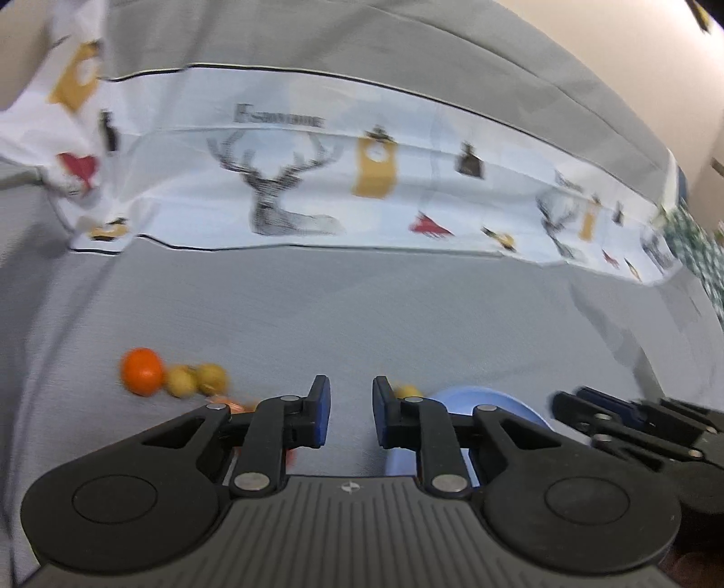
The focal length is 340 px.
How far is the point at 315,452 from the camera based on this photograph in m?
0.25

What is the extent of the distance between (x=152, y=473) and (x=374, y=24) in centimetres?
55.0

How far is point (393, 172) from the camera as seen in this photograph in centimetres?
50.1

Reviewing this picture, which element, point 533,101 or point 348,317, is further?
point 533,101

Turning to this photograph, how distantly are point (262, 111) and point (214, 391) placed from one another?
377mm

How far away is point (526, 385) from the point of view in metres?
0.35

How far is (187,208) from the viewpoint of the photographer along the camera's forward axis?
1.323 feet

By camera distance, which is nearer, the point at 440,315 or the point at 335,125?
the point at 440,315

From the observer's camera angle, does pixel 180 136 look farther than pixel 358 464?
Yes

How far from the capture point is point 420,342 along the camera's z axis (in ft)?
1.18

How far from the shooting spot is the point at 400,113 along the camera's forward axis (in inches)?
18.46

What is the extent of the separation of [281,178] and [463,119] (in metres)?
0.33

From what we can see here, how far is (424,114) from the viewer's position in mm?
477

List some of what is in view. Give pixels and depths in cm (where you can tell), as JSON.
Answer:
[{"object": "blue plate", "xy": [497, 395], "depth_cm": 30.1}, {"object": "yellow fruit", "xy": [407, 390]}, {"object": "orange fruit", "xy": [141, 372], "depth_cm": 22.2}]

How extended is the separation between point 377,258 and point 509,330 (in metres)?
0.20

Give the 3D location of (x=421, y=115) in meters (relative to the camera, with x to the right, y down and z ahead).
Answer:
(0.111, -0.305, 0.478)

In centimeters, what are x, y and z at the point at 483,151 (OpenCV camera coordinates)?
(23.3, -27.3, 52.9)

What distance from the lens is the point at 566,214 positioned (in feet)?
2.20
